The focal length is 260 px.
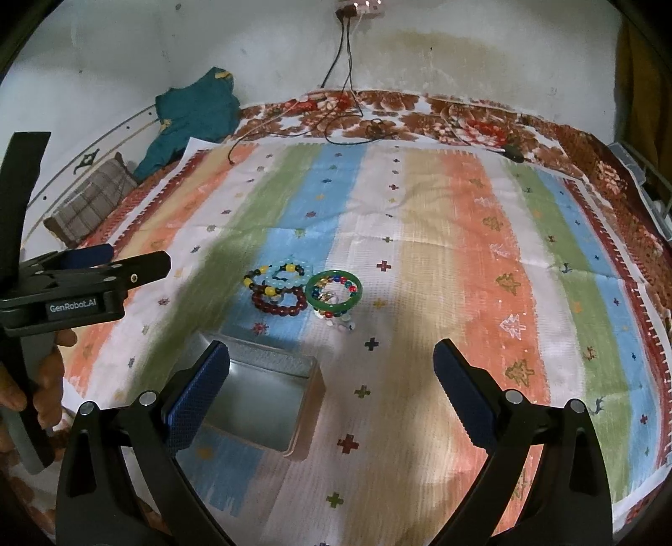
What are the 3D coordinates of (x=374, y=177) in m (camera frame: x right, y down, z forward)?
(0.083, -0.205, 0.517)

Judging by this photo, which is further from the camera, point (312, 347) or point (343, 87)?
point (343, 87)

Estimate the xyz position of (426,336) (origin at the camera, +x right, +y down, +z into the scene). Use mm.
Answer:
(106, 72, 281)

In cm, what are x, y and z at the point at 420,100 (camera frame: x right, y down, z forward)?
(30.0, -61.9, 72.8)

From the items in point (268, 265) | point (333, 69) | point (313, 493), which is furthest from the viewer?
point (333, 69)

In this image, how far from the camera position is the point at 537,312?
278 mm

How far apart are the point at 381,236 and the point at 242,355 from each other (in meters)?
0.263

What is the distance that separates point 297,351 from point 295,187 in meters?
0.361

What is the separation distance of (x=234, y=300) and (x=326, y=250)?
15.5 centimetres

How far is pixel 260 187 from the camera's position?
1.769 ft

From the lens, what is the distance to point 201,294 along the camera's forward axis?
35.1 cm

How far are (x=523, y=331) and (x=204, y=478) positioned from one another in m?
0.412

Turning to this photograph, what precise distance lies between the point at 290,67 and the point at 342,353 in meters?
1.072

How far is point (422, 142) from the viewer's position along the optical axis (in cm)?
63.3

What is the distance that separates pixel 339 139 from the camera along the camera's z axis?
26.54 inches

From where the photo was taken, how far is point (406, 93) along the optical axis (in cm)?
75.2

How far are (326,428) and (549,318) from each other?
32.5 cm

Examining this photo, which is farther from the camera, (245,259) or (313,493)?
(245,259)

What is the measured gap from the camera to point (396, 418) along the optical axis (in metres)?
0.222

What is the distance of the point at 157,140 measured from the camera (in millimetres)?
718

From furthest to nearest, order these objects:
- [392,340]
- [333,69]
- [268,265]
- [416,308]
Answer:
[333,69] > [268,265] > [416,308] > [392,340]

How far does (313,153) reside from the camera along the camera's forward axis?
2.041 ft

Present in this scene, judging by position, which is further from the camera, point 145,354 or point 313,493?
point 145,354
